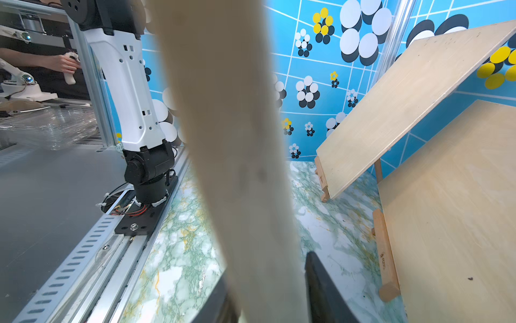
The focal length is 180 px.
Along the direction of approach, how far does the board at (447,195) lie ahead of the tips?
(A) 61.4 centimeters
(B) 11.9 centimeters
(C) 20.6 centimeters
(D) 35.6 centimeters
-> C
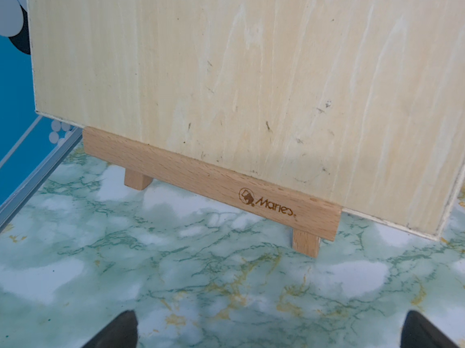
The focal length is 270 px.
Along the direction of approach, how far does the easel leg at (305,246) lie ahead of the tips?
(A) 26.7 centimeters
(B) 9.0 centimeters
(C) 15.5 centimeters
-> B
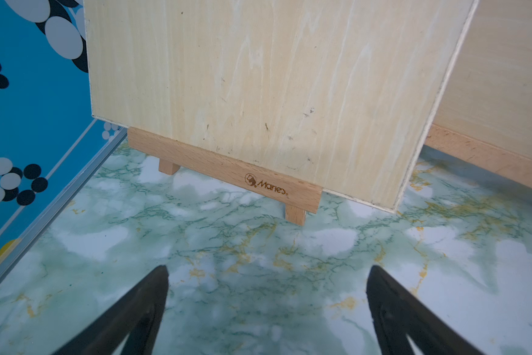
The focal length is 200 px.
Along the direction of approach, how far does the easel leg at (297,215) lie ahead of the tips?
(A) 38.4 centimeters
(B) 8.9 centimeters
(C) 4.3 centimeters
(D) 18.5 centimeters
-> B
